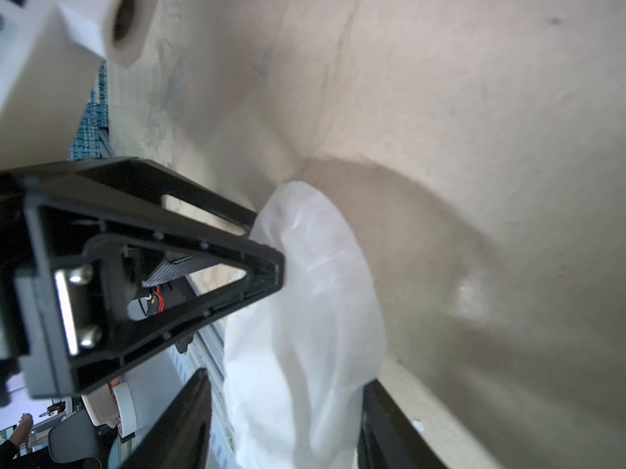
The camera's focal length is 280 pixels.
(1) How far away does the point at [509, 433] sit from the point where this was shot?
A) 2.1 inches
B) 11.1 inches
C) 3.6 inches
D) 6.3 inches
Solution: C
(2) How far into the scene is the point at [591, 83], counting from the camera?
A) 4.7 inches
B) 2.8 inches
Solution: B
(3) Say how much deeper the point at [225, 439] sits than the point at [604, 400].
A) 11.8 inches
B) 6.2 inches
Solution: B
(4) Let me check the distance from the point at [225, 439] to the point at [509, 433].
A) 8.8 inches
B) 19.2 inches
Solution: A
